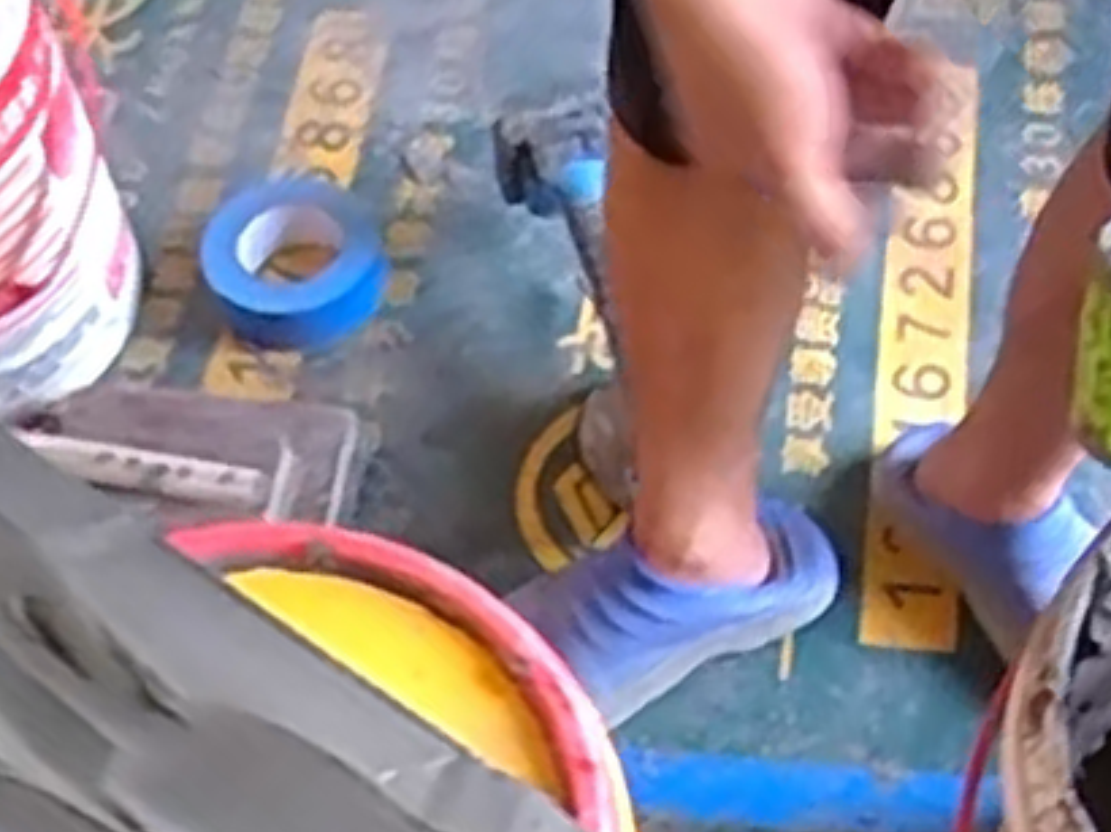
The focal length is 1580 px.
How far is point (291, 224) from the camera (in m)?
1.16
